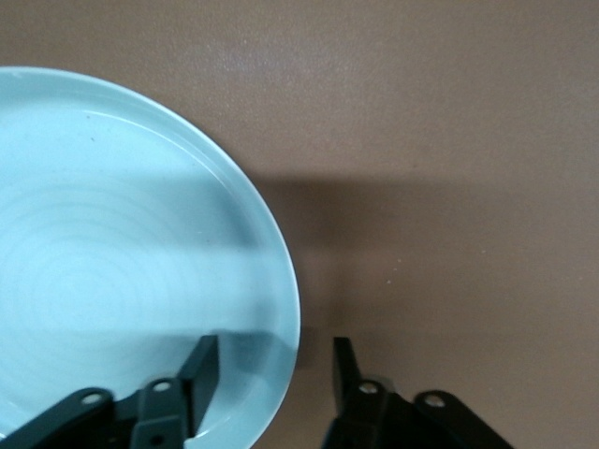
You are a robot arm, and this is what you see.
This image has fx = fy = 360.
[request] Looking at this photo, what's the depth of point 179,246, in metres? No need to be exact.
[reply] Maybe 0.15 m.
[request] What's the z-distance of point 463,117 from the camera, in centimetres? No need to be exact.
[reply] I'd say 15 cm.
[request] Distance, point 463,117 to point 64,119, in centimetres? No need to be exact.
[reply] That's roughly 16 cm.
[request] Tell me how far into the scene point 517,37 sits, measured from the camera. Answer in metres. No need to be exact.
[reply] 0.14 m.
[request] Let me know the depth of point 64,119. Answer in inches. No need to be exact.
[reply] Looks like 6 in.
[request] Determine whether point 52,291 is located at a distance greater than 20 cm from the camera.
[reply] no
